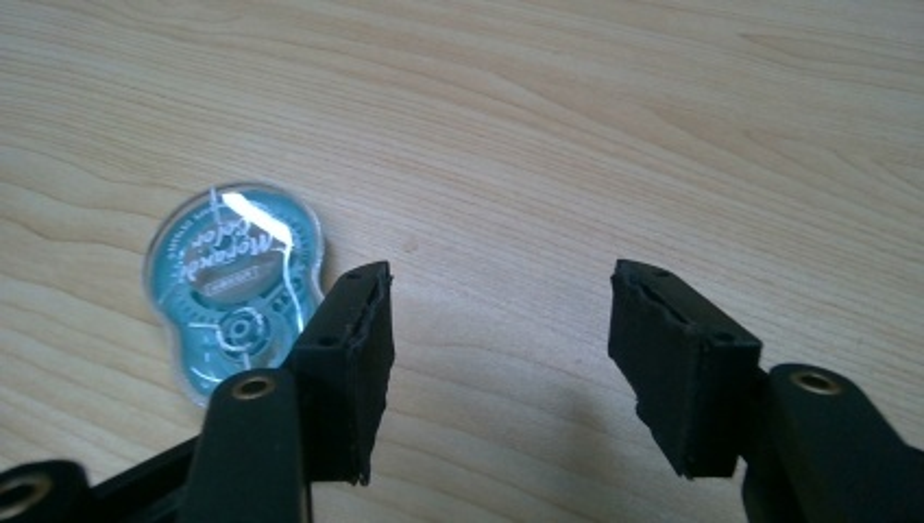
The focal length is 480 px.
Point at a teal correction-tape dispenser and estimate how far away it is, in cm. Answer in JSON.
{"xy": [236, 253], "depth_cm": 13.4}
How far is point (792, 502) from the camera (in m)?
0.059
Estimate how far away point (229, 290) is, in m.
0.129
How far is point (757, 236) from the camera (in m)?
0.146
